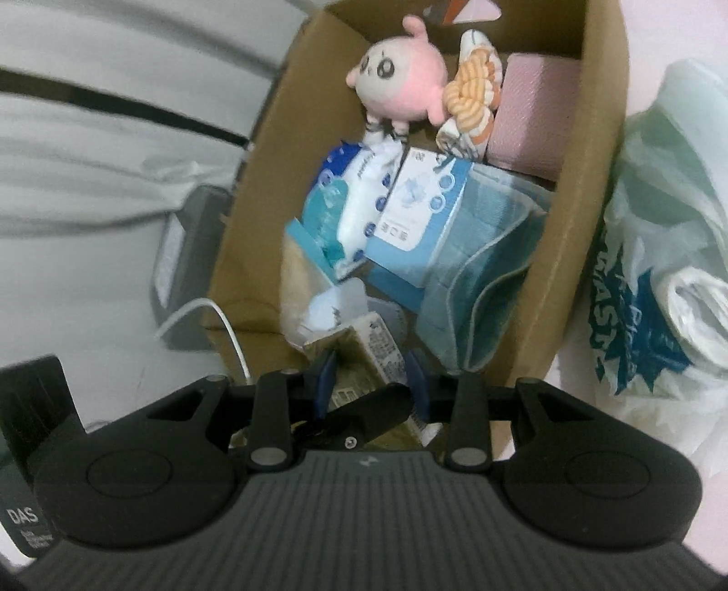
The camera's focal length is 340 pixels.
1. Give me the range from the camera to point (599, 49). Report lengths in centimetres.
11.2 cm
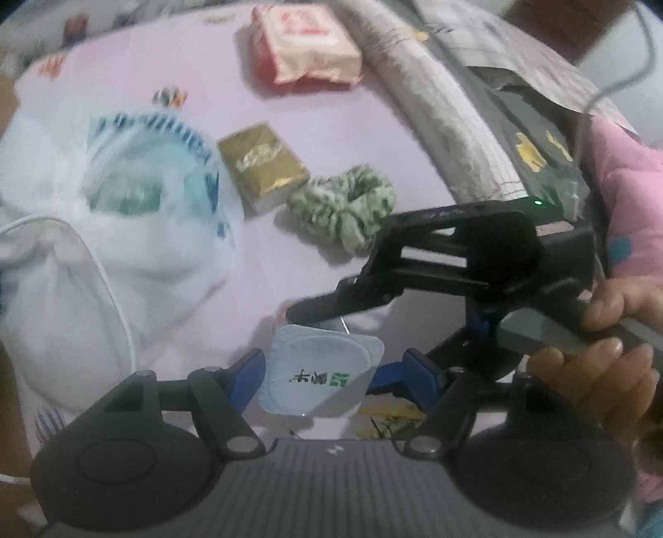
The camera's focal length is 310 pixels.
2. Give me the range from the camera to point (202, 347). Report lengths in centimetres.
20.1 cm
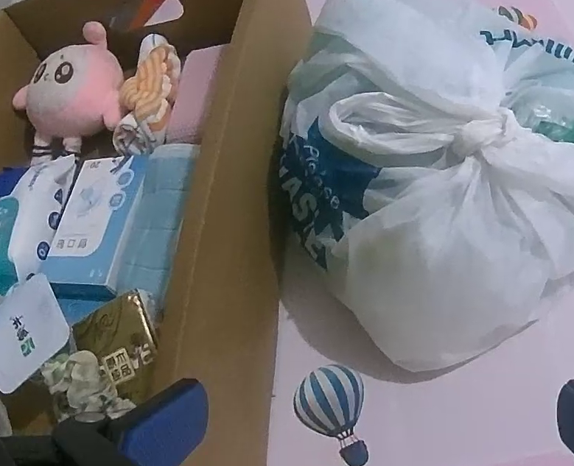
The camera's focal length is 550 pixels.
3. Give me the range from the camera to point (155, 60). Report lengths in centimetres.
45.5 cm
